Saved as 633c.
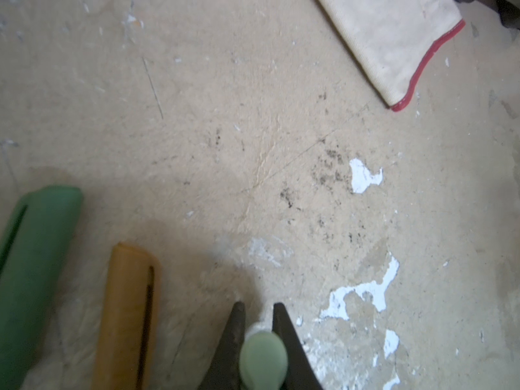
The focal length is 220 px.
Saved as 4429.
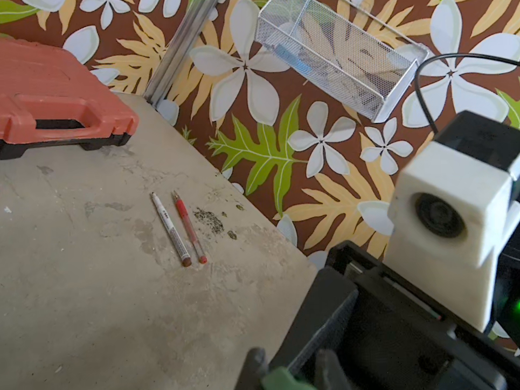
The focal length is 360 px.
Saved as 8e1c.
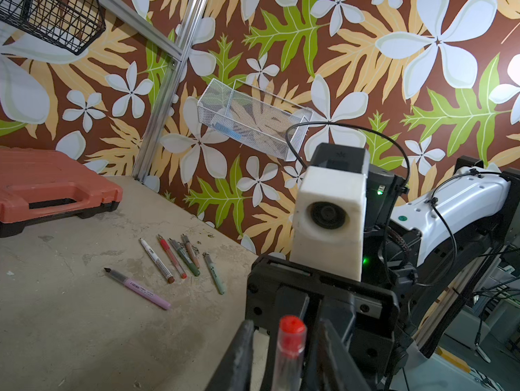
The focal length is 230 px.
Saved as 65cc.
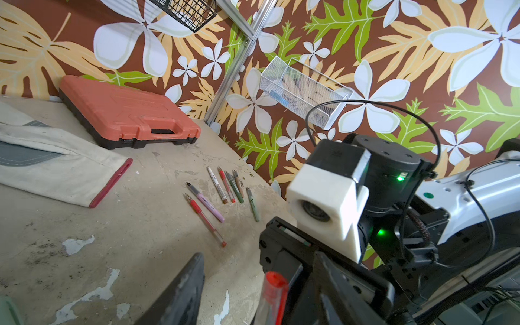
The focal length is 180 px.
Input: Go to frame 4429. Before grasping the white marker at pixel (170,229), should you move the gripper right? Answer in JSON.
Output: {"value": false}
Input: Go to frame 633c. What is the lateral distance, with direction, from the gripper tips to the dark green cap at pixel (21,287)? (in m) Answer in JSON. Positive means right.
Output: {"right_m": -0.069}
